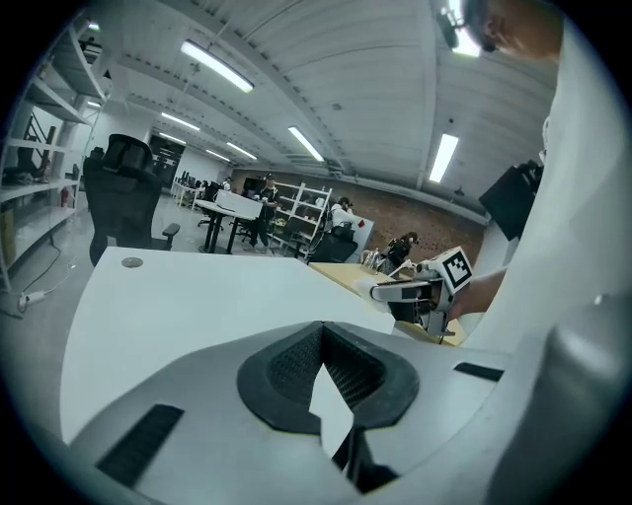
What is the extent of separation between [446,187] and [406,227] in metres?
1.340

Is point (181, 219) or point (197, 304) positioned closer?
point (197, 304)

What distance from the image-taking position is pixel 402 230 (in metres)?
3.415

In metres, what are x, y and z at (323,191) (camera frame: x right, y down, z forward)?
(0.125, -1.565, 3.811)

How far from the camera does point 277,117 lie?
2.534 metres

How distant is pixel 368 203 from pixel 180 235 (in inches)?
170.85

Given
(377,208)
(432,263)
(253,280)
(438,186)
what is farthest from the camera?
(377,208)

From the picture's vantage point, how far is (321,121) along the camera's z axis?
234.1 centimetres

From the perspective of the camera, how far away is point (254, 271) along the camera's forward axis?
0.492 meters

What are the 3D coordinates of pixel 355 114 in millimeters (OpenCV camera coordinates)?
(600, -2190, 1875)

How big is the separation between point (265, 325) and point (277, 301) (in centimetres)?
10.5

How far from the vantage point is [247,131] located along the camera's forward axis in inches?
131.90

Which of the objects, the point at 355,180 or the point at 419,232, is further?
the point at 355,180

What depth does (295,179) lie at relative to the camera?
4.827m

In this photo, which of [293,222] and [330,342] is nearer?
[330,342]

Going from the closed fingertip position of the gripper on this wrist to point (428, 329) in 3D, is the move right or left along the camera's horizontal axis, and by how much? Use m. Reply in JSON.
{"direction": "right", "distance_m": 0.192}

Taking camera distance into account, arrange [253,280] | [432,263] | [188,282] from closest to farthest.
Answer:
[432,263] → [188,282] → [253,280]

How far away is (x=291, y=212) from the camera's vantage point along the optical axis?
4.206 metres

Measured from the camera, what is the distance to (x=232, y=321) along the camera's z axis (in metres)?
0.254

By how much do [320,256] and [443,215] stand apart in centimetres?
340.2

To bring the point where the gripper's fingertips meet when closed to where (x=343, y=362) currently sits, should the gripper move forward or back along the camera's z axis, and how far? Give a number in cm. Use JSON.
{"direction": "back", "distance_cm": 2.7}

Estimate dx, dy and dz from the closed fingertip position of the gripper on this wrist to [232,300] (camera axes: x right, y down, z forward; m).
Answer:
(-0.207, 0.062, 0.199)

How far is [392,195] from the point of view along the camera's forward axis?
3.590 m

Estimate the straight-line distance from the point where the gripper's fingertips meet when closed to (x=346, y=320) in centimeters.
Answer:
35.0

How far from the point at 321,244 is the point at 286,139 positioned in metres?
3.400

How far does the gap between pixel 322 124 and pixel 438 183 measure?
2.794 meters

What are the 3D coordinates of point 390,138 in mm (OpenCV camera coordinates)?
(1260, -1971, 2110)
